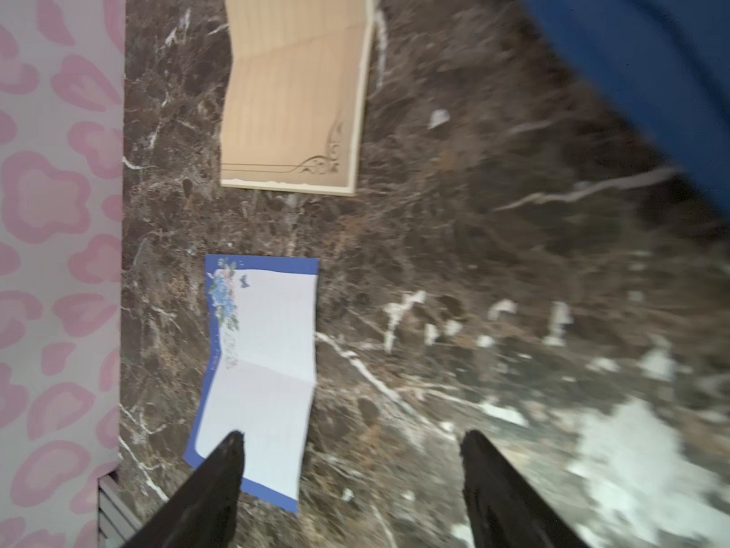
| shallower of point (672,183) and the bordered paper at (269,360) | Point (672,183). |
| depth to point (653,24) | 0.13 meters. |
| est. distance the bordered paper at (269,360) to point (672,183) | 0.25 meters. |
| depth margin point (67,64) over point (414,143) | 0.14 meters. |
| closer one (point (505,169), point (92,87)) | Point (505,169). |
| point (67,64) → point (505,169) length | 0.46 meters. |
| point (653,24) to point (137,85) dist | 0.42 meters. |
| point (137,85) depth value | 0.32 meters. |
